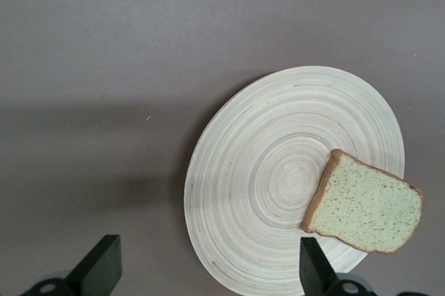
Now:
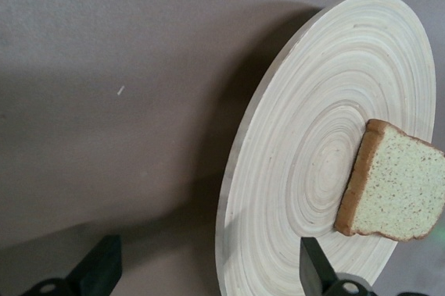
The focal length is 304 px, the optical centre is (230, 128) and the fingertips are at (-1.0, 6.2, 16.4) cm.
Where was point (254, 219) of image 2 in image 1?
[218, 198]
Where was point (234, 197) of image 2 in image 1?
[193, 176]
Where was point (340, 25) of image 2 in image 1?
[280, 85]
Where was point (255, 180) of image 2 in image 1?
[216, 173]
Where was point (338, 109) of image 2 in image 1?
[297, 138]
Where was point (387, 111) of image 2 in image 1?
[353, 144]
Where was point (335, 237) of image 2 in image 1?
[301, 233]
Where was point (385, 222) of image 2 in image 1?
[344, 231]
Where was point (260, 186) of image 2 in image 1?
[222, 178]
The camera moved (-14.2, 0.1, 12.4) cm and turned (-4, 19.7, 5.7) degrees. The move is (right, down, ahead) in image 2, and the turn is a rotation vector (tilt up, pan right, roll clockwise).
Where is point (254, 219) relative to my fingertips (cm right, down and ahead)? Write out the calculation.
In image 1: (218, 198)
Lens distortion: small
Without the rotation = (218, 198) rotated by (4, -19.7, -5.7) degrees = (115, 186)
Parallax in x = 115 - 254 = -139 px
Pixels from centre = 115 - 230 = -115 px
Depth = (focal length * move right - pixels from centre * move ahead) / parallax = (304 * (-14.2) - (-115) * 12.4) / (-139) = (-4316.8 - (-1426)) / (-139) = -2890.8 / (-139) = 20.8 cm
Right of the camera = (x - centre x) * depth / focal length = (254 - 230) * 20.8 / 304 = 1.6 cm
Down from the camera = (y - centre y) * depth / focal length = (219 - 128) * 20.8 / 304 = 6.2 cm
From the fingertips = (right, down, depth) - fingertips = (1.6, 6.2, 20.8) - (-1.0, 6.2, 16.4) = (2.6, 0.0, 4.4) cm
Would the fingertips close on that exact spot? no
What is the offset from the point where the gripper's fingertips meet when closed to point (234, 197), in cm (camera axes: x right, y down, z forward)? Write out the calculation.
In image 1: (193, 176)
Lens distortion: small
Without the rotation = (193, 176) rotated by (4, -19.7, -5.7) degrees = (83, 168)
Parallax in x = 83 - 234 = -151 px
Pixels from centre = 83 - 230 = -147 px
Depth = (focal length * move right - pixels from centre * move ahead) / parallax = (304 * (-14.2) - (-147) * 12.4) / (-151) = (-4316.8 - (-1822.8)) / (-151) = -2494 / (-151) = 16.5 cm
Right of the camera = (x - centre x) * depth / focal length = (234 - 230) * 16.5 / 304 = 0.2 cm
Down from the camera = (y - centre y) * depth / focal length = (197 - 128) * 16.5 / 304 = 3.7 cm
From the fingertips = (right, down, depth) - fingertips = (0.2, 3.7, 16.5) - (-1.0, 6.2, 16.4) = (1.2, -2.5, 0.1) cm
Would the fingertips close on that exact spot? no
